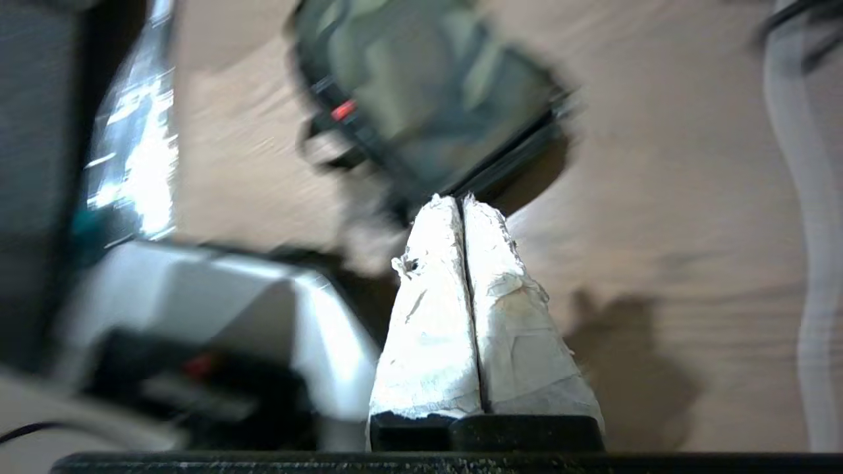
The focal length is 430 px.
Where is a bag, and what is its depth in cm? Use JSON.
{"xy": [443, 106], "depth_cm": 47.1}
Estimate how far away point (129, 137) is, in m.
0.758
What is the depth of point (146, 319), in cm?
48.9
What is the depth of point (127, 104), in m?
0.765
